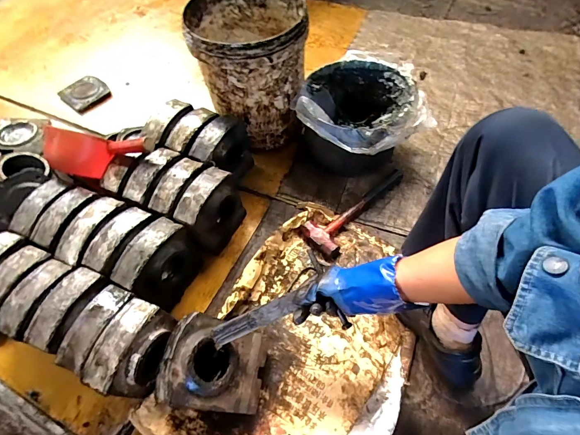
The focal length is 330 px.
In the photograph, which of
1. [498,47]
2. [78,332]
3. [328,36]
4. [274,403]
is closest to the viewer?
[78,332]

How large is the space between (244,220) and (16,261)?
476 millimetres

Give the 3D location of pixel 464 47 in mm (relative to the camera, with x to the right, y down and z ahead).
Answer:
(555, -538, 1052)

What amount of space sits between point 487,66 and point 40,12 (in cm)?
172.4

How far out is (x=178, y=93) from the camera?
3.858 ft

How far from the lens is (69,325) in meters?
0.618

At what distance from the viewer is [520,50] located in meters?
1.026

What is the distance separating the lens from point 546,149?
375 mm

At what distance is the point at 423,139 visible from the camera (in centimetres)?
95.8

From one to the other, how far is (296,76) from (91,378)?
76.2 centimetres

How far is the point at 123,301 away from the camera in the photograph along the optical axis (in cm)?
63.8

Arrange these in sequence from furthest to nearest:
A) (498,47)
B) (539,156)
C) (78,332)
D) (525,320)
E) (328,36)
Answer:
1. (328,36)
2. (498,47)
3. (78,332)
4. (539,156)
5. (525,320)

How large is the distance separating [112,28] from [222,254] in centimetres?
110.5

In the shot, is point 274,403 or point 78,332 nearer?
point 78,332

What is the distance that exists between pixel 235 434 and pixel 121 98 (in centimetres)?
108.3

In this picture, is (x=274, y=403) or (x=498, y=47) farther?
(x=498, y=47)

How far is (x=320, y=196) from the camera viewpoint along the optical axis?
0.889m

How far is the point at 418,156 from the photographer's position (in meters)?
0.926

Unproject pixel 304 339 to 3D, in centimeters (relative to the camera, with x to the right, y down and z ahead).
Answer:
(3.2, 26.6, 71.7)

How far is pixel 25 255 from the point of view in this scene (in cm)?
69.6

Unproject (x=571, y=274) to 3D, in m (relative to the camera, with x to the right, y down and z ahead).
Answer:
(0.201, 0.041, 0.228)

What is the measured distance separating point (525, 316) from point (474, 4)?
124.9cm

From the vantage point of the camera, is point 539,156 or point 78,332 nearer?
point 539,156
